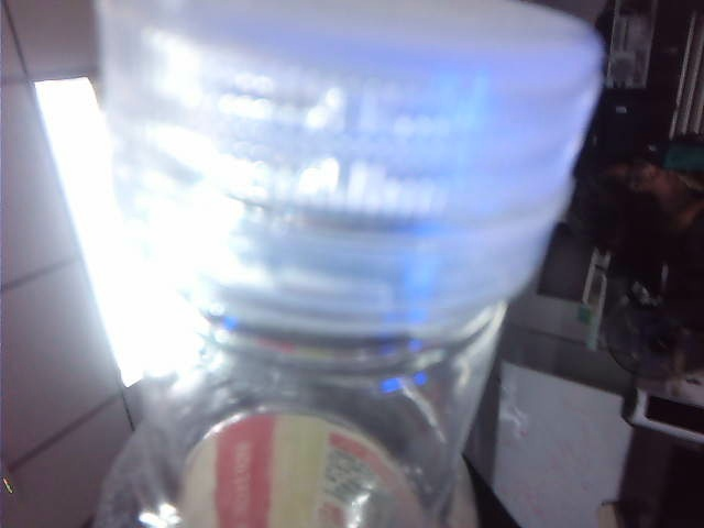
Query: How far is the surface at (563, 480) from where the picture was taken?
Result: Roughly 2.54 m.
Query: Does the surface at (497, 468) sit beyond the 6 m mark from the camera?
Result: Nope.
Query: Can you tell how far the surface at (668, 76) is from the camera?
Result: Roughly 2.40 m.
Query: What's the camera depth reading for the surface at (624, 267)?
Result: Roughly 1.18 m.
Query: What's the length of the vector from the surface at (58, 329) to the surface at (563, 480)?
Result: Roughly 2.37 m.
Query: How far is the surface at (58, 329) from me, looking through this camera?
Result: Roughly 1.66 m.
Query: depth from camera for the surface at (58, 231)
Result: Roughly 1.62 m.
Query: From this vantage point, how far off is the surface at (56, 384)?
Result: Roughly 1.69 m.
